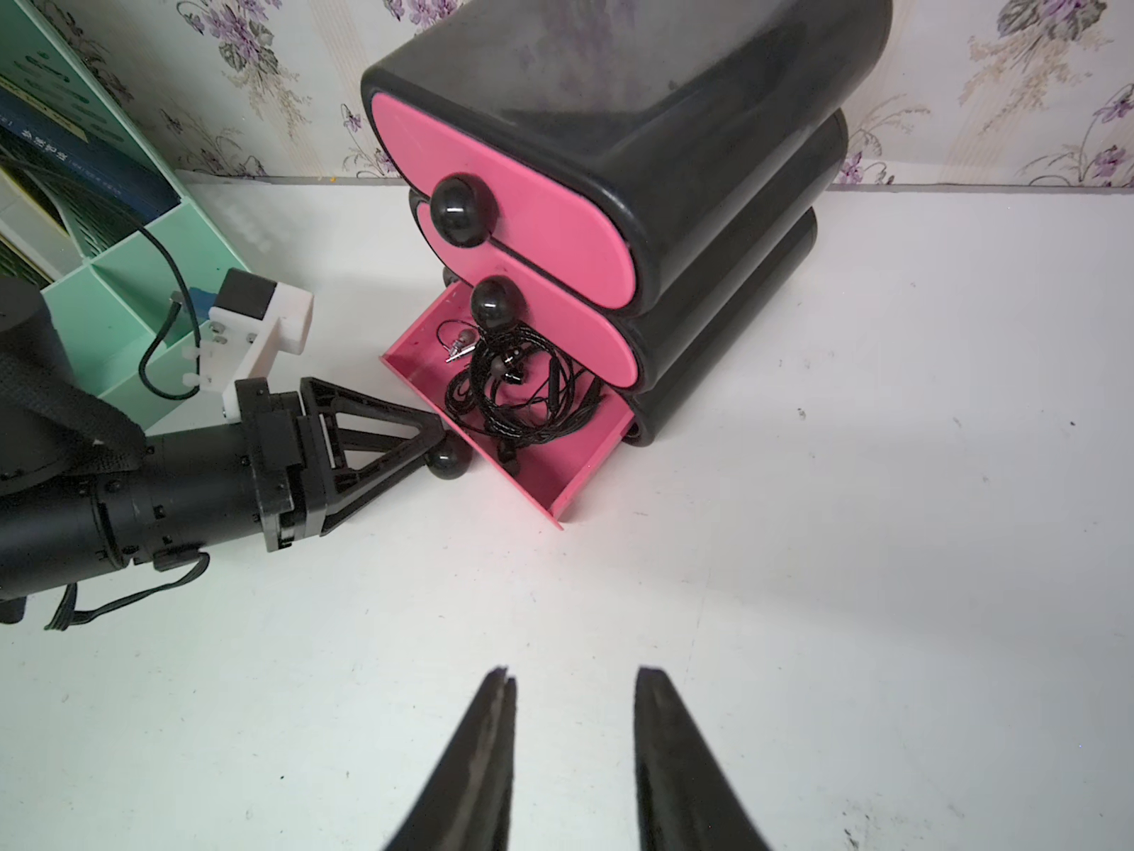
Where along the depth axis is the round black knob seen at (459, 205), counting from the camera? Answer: 210 mm.
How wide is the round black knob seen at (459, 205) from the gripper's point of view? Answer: 30 mm.
